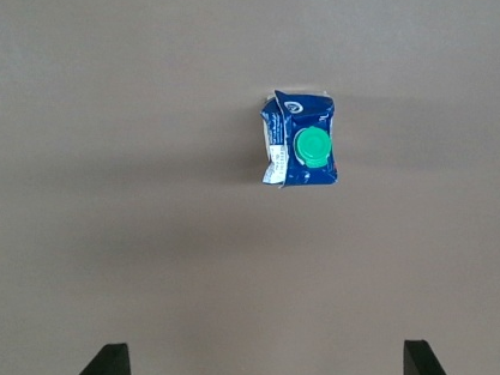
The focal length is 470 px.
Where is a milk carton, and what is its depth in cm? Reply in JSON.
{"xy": [300, 139], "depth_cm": 39.7}
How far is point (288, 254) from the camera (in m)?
0.630
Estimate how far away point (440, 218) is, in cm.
62.1
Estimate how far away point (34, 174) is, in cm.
60.4
